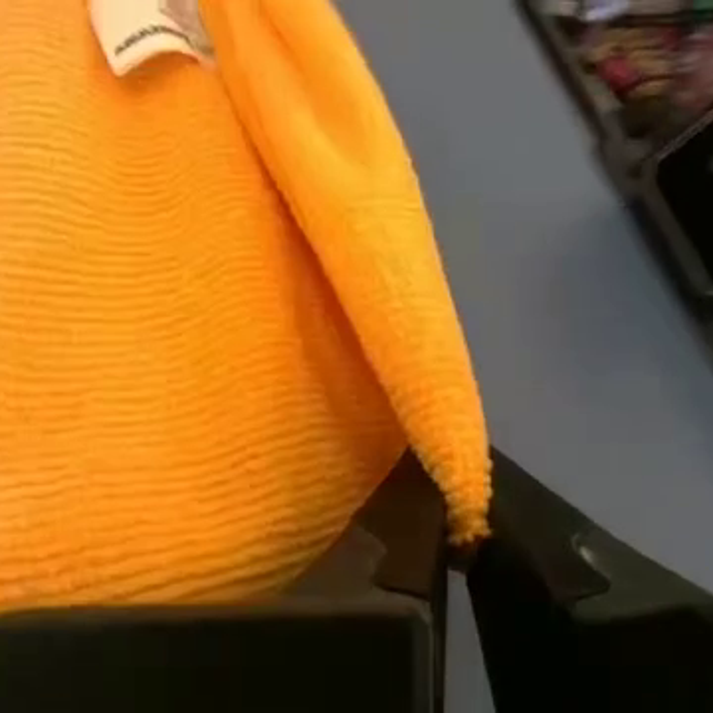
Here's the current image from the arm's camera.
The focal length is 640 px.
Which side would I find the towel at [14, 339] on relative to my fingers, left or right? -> Left, that's it.
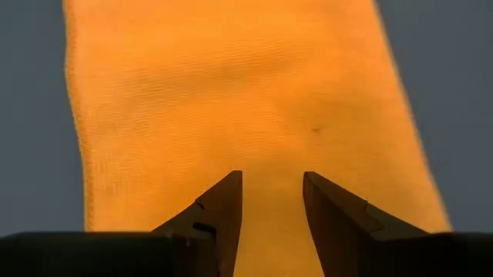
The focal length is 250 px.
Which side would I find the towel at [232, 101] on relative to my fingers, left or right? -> Left, that's it.
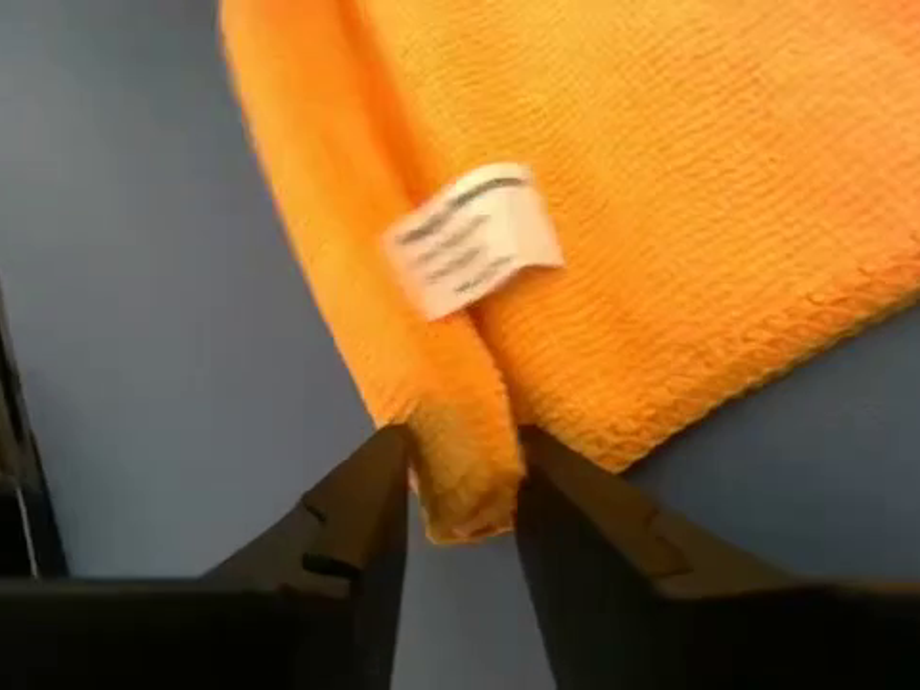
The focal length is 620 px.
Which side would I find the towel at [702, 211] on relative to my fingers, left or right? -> Right, that's it.
